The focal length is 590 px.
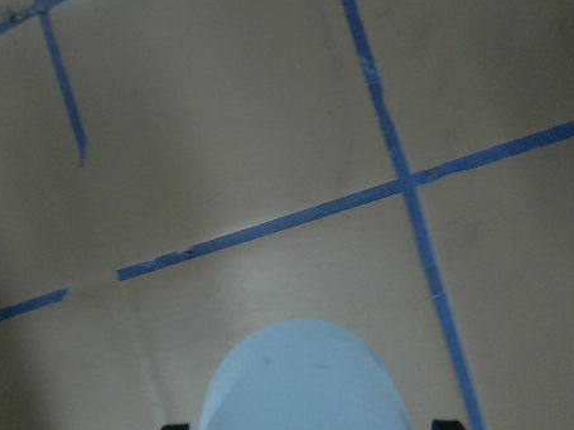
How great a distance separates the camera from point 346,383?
154mm

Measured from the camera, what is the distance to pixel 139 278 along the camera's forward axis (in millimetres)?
491

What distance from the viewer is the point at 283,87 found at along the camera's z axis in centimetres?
44.9

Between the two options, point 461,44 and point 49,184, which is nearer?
point 461,44

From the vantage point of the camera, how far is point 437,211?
42.7cm

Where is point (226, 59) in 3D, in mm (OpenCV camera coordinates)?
(-47, -120, 459)

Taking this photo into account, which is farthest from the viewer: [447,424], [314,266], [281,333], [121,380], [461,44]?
[121,380]

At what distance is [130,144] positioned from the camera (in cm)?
48.5

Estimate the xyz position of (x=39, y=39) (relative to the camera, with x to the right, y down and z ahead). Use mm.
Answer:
(-211, -150, 500)

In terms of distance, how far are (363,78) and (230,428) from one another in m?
0.334

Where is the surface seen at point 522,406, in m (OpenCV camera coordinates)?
(0.169, 0.137, 0.420)

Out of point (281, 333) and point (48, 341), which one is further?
point (48, 341)

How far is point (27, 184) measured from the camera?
20.19 inches

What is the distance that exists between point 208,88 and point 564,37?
0.834 feet

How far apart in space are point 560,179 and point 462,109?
0.081 meters

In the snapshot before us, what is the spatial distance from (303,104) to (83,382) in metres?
0.309

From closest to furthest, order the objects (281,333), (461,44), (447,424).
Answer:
(447,424), (281,333), (461,44)

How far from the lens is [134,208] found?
19.19 inches

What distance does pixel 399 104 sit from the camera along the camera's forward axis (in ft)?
1.406

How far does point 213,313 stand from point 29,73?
261 millimetres

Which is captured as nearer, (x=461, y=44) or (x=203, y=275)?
(x=461, y=44)

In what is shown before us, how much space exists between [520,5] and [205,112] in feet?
0.779

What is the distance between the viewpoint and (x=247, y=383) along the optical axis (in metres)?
0.161
